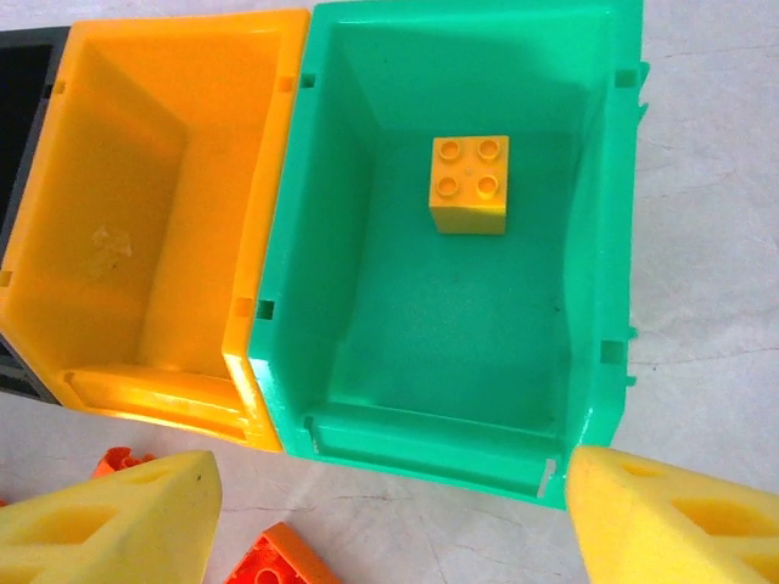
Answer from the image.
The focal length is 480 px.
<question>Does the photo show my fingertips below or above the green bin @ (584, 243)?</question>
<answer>Below.</answer>
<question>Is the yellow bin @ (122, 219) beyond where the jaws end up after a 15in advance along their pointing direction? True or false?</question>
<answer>False.</answer>
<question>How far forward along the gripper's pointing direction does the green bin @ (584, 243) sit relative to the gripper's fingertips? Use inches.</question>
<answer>3.6</answer>
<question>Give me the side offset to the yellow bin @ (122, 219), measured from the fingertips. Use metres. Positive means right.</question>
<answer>-0.137</answer>
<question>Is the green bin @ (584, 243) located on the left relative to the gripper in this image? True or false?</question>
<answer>False.</answer>
